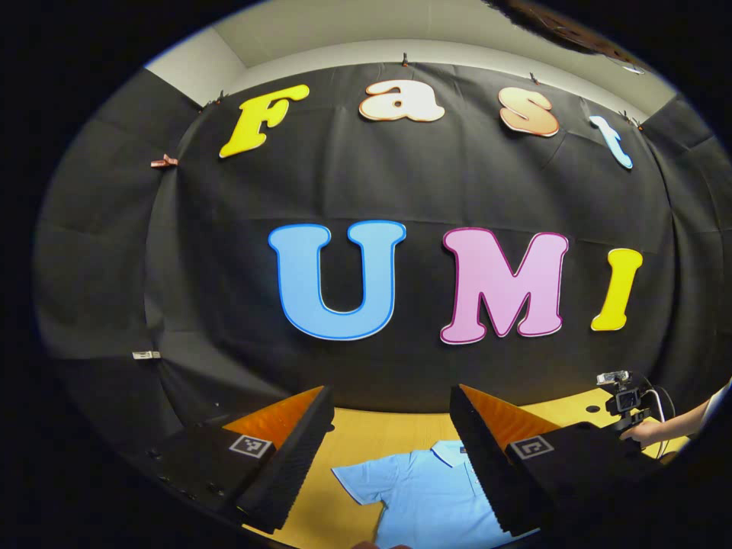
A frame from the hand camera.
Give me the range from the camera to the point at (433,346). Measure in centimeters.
Somewhere near 56.5 centimeters.
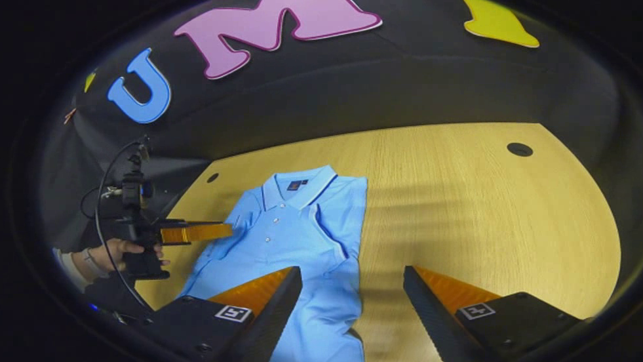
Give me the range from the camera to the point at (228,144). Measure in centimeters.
Somewhere near 67.0 centimeters.
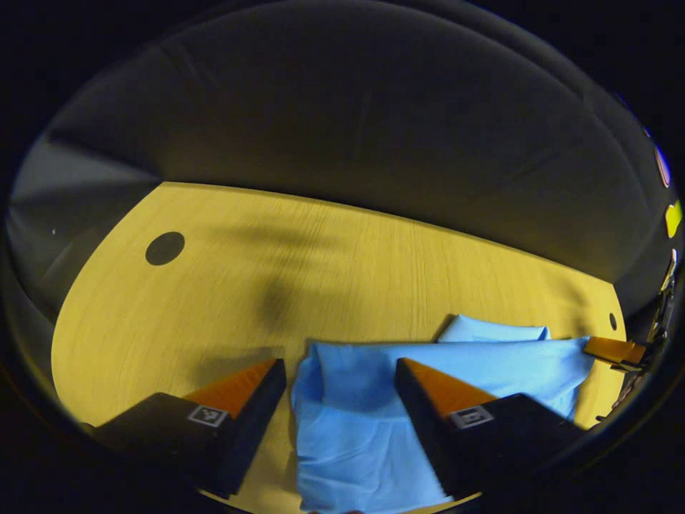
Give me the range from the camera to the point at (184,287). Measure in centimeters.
Somewhere near 21.1 centimeters.
